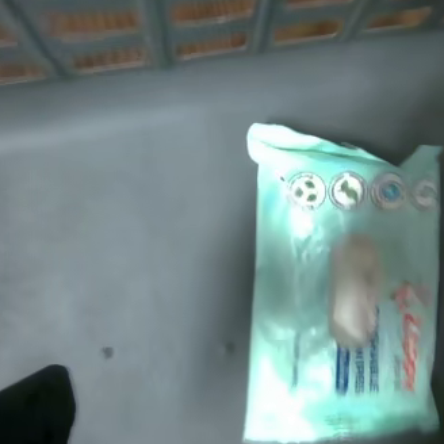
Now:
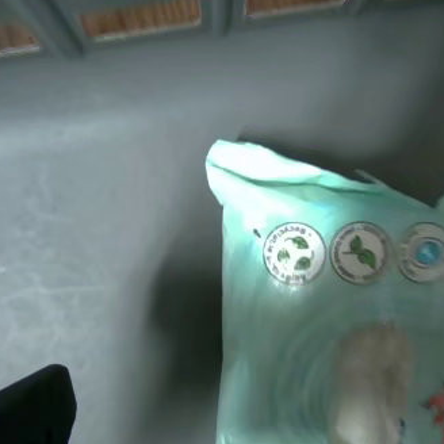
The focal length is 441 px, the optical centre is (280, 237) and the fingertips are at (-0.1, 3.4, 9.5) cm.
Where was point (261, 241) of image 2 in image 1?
[285, 184]
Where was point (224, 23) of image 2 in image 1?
[259, 47]
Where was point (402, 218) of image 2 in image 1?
[374, 170]
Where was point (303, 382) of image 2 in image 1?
[312, 278]
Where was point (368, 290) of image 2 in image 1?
[352, 214]
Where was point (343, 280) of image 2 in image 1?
[337, 207]
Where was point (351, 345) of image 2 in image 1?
[341, 250]
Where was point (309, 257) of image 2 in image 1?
[315, 194]
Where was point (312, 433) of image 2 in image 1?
[317, 315]
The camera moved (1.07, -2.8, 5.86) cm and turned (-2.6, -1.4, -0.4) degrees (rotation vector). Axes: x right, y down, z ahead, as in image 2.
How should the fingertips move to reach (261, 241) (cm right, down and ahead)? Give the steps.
In image 1: (285, 184)
Lens distortion: small
Without the rotation = (285, 184) rotated by (2.6, 1.4, 0.4) degrees = (296, 164)
Disparity in y = 164 - 241 = -77 px
Pixels from centre = 164 - 237 = -73 px
Depth = (focal length · move down - pixels from centre · move ahead) / disparity = (441 · (-2.8) - (-73) · 5.86) / (-77) = (-1234.8 - (-427.78)) / (-77) = -807.02 / (-77) = 10.5 cm
Right of the camera = (x - centre x) · depth / focal length = (261 - 280) · 10.5 / 441 = -0.5 cm
Down from the camera = (y - centre y) · depth / focal length = (241 - 237) · 10.5 / 441 = 0.1 cm
From the fingertips = (right, down, depth) - fingertips = (-0.5, 0.1, 10.5) - (-0.1, 3.4, 9.5) = (-0.4, -3.3, 1.0) cm
Between the fingers? no
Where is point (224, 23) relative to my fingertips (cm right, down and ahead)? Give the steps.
In image 1: (259, 47)
Lens distortion: small
Without the rotation = (259, 47) rotated by (2.6, 1.4, 0.4) degrees = (271, 23)
Disparity in x = 271 - 224 = 47 px
Pixels from centre = 271 - 280 = -9 px
Depth = (focal length · move right - pixels from centre · move ahead) / disparity = (441 · 1.07 - (-9) · 5.86) / 47 = (471.87 - (-52.74)) / 47 = 524.61 / 47 = 11.2 cm
Right of the camera = (x - centre x) · depth / focal length = (224 - 280) · 11.2 / 441 = -1.4 cm
Down from the camera = (y - centre y) · depth / focal length = (23 - 237) · 11.2 / 441 = -5.4 cm
From the fingertips = (right, down, depth) - fingertips = (-1.4, -5.4, 11.2) - (-0.1, 3.4, 9.5) = (-1.3, -8.8, 1.7) cm
Between the fingers? no
